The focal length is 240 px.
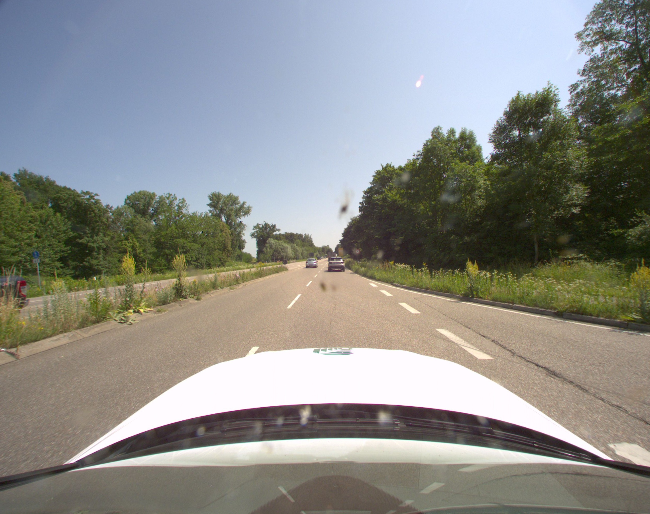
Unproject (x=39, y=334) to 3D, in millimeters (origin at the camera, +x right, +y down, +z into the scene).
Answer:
(-5276, 1418, 4423)

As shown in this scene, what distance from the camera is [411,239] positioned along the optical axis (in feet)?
88.1

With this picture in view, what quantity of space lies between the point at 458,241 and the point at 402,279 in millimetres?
7964

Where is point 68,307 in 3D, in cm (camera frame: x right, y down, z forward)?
(-536, 104, 500)

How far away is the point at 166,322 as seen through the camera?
6046 millimetres

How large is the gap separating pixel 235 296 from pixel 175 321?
401 cm

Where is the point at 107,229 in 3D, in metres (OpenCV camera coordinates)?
(-56.77, -6.50, 62.29)

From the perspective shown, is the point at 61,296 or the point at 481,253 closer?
the point at 61,296

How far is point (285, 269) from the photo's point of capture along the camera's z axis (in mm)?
27020

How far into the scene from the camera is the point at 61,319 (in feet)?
16.2

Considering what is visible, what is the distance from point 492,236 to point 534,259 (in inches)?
108

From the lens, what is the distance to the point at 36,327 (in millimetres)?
4614

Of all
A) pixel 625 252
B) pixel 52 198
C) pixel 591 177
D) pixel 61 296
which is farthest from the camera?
pixel 52 198

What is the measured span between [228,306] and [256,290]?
3.81 meters

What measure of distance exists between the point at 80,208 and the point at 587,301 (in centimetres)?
7653

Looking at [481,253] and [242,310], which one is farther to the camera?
[481,253]

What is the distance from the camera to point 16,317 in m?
4.23

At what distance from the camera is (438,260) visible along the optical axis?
65.7 ft

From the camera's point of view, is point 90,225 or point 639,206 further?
point 90,225

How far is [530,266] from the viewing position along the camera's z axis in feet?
48.9

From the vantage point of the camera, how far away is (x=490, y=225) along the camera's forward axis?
16359mm

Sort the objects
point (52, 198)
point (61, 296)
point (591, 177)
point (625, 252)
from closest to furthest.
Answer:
point (61, 296)
point (625, 252)
point (591, 177)
point (52, 198)

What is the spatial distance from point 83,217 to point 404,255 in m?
66.7
